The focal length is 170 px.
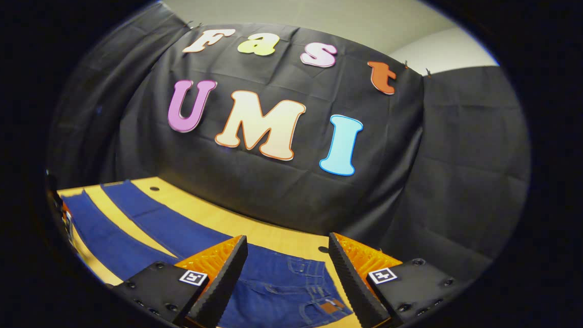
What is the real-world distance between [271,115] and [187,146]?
435mm

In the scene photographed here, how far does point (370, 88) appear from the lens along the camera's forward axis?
26.48 inches

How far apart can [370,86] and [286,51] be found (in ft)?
1.547

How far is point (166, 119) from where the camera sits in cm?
59.5

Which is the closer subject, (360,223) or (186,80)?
(186,80)

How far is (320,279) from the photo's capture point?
0.391m

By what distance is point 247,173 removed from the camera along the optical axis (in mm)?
687

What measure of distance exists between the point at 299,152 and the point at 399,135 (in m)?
0.541

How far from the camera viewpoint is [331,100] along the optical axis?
667mm

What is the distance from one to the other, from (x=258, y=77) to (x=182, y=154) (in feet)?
1.810

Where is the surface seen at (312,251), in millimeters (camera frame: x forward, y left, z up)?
(581, -87, -412)

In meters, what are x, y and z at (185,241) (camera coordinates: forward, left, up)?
(0.369, 0.329, -0.275)

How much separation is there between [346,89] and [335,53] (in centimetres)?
26.3

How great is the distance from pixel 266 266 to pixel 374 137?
754 mm

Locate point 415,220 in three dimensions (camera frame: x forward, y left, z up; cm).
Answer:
(64.0, -67.2, -34.3)

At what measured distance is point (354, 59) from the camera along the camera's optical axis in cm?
65.3

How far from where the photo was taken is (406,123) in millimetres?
699

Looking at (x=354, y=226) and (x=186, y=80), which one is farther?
(x=354, y=226)

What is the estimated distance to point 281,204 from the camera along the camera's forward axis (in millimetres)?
717

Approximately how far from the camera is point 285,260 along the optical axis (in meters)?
0.472
